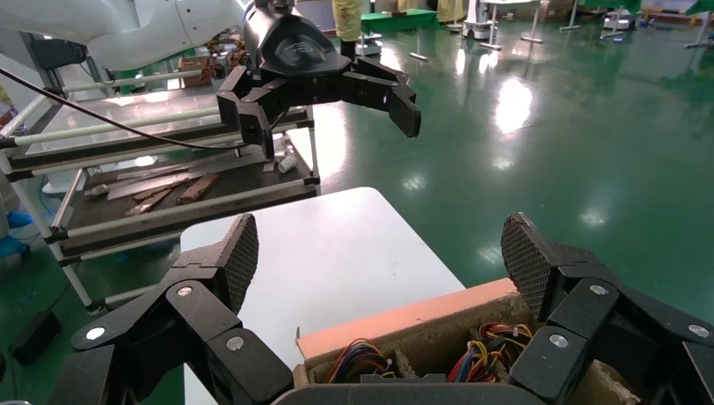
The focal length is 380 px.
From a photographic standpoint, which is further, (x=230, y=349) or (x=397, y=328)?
(x=397, y=328)

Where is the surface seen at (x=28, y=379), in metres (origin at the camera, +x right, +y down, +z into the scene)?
(-1.181, 0.637, 1.351)

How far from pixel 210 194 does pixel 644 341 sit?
67.51 inches

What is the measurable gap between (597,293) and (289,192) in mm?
1624

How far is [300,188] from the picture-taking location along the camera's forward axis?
5.588ft

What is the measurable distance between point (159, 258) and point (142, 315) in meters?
1.949

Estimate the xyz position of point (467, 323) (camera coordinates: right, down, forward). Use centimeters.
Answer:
(12.5, 13.8, 43.6)

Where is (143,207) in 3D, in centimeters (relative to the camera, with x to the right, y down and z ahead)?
(-87.2, 2.0, 155.0)

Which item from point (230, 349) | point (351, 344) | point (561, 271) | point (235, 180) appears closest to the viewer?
point (230, 349)

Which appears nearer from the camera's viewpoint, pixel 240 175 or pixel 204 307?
pixel 204 307

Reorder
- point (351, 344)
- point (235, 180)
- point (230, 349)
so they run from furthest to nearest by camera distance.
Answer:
point (235, 180)
point (351, 344)
point (230, 349)

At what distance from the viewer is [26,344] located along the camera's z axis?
1365 millimetres

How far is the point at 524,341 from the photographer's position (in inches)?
15.68

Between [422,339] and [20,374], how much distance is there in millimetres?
1670

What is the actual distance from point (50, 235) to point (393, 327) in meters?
1.409

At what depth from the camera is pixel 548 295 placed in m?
0.115

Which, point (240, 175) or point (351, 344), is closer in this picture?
point (351, 344)

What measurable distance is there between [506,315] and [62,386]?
454mm

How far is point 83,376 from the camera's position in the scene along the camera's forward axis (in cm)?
7.2

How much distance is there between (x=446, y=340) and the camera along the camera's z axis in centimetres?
43.6

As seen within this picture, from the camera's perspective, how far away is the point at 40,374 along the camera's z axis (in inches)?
53.93

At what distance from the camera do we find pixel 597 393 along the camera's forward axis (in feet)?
1.288

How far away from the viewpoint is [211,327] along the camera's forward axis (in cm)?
8.6
